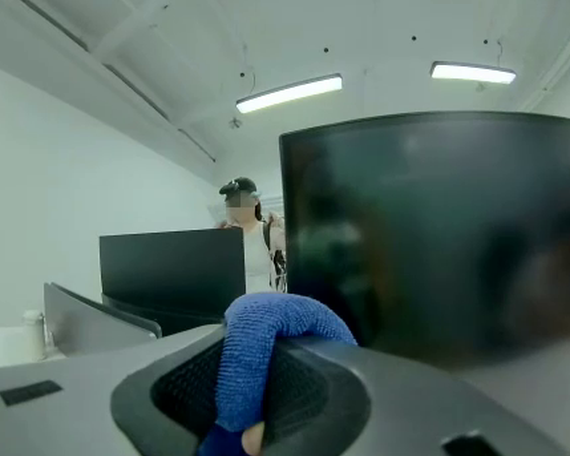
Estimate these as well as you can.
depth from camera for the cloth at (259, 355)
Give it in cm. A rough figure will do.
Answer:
Approx. 8 cm.
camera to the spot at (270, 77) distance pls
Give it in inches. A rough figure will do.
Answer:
Approx. 85 in.
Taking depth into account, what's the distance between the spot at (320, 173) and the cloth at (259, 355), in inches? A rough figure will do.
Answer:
Approx. 4 in.
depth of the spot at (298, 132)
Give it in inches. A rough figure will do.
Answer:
Approx. 5 in.
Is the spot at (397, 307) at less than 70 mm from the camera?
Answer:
No.
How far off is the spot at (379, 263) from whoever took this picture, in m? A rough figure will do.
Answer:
Approx. 0.10 m.
